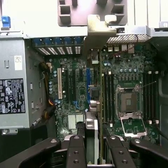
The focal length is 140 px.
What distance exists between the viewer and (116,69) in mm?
401

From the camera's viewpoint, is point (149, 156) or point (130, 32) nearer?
point (149, 156)

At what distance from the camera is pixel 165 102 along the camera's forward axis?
1.254ft

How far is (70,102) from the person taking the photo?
0.399m

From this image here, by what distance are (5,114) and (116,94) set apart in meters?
0.285

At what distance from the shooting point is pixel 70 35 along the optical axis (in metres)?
0.247

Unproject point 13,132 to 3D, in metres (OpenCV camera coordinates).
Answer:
(-0.131, 0.090, 0.253)

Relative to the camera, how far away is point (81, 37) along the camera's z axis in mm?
280

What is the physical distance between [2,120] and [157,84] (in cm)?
40.5

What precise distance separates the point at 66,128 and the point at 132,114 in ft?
0.641

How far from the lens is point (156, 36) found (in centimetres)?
26.9

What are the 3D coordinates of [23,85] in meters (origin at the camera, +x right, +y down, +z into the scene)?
(-0.110, 0.002, 0.251)

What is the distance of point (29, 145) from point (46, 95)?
161 millimetres

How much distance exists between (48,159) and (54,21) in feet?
1.326

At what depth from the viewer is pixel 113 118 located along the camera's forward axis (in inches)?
15.82

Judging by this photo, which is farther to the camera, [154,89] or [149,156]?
[154,89]

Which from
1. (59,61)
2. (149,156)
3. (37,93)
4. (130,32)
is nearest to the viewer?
(149,156)

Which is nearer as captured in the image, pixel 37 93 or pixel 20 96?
pixel 20 96

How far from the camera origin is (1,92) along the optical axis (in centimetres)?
24.8

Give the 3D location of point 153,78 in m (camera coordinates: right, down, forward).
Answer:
(0.204, -0.016, 0.404)

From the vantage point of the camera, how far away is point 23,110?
25.2cm

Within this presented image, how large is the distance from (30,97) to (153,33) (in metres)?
0.272

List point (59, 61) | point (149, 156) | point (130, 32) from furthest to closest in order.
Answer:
point (59, 61), point (130, 32), point (149, 156)
